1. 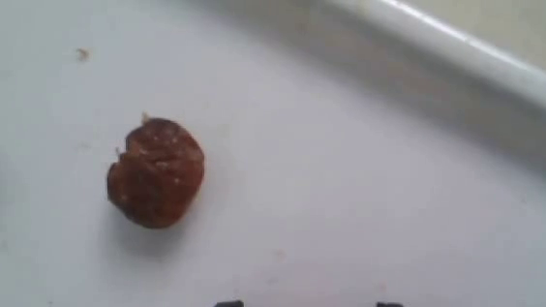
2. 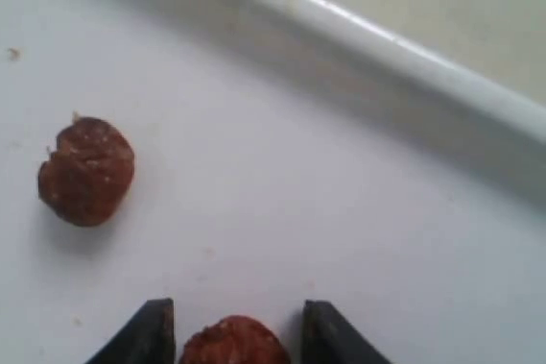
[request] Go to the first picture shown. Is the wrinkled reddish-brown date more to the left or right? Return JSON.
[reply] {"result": "left"}
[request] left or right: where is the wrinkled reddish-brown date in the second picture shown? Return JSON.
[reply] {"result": "left"}
